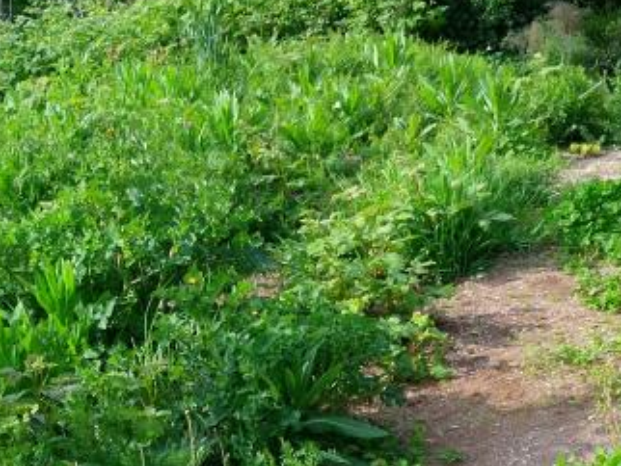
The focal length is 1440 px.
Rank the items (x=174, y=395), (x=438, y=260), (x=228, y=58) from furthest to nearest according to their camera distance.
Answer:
(x=228, y=58) → (x=438, y=260) → (x=174, y=395)

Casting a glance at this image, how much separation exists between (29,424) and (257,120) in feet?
12.8

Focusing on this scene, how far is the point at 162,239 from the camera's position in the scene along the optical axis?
6458 mm

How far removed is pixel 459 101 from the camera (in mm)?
9248

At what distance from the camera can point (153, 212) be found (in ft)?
21.9

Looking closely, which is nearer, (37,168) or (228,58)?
(37,168)

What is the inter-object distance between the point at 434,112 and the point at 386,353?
12.0 feet

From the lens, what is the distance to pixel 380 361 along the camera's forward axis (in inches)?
232

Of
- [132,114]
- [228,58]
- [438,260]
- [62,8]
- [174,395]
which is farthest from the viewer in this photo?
[62,8]

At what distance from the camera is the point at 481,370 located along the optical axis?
604 centimetres

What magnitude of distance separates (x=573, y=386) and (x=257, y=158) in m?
2.99

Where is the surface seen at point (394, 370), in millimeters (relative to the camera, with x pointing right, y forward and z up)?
(348, 5994, -574)

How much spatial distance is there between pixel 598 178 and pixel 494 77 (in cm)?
178

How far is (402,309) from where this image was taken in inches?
258

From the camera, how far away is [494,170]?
758cm

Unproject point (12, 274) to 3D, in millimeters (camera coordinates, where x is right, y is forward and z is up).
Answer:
(-1307, 6249, -179)

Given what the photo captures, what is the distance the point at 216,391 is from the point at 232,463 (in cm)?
27

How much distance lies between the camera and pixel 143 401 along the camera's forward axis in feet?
17.6

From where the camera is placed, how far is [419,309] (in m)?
6.60

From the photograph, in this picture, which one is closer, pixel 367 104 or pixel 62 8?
pixel 367 104

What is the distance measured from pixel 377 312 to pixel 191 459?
1.81m

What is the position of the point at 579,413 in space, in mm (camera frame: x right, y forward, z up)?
(1008, 5453, -679)
